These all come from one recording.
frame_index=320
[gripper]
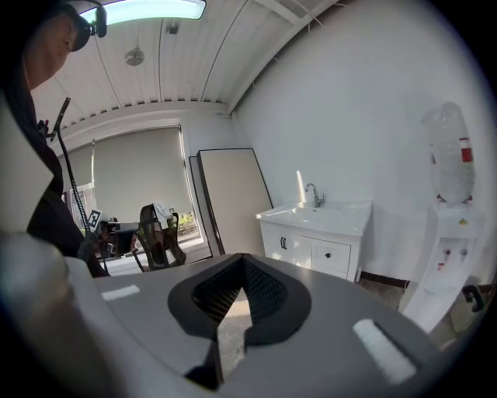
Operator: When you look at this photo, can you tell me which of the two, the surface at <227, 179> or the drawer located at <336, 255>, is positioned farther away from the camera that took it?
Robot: the surface at <227, 179>
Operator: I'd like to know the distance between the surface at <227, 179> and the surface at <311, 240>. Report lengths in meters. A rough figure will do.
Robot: 1.3 m
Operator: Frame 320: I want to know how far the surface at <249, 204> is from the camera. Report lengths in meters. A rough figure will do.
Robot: 1.7 m
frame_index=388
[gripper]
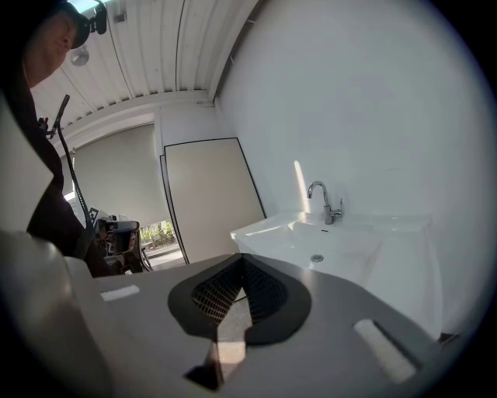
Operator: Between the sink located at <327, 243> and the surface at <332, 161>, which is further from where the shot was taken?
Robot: the surface at <332, 161>
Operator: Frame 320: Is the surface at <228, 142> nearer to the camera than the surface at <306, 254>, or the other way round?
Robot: the surface at <306, 254>
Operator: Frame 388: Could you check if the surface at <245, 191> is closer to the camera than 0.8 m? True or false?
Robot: false
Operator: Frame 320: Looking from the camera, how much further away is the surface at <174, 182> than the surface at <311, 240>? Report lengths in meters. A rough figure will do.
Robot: 1.1 m
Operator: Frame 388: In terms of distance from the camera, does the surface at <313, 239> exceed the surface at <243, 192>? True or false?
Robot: false
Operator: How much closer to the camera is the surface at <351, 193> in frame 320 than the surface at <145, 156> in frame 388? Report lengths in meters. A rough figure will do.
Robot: 0.6 m
